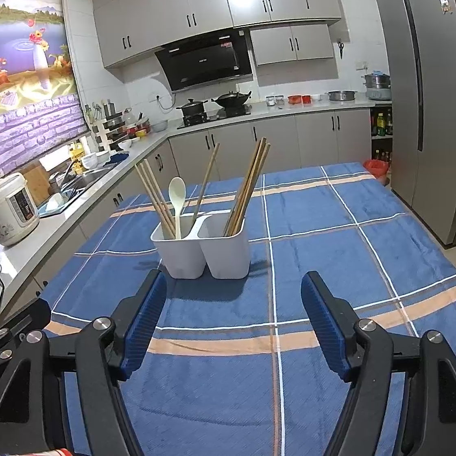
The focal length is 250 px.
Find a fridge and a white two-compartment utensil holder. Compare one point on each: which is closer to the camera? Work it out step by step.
Fridge: pixel (435, 175), depth ≈ 124.6 cm
White two-compartment utensil holder: pixel (227, 256), depth ≈ 38.0 cm
Comparison: 38.0 < 124.6
Closer: white two-compartment utensil holder
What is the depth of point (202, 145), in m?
2.28
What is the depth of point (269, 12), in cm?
177.0
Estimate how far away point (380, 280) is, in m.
0.33
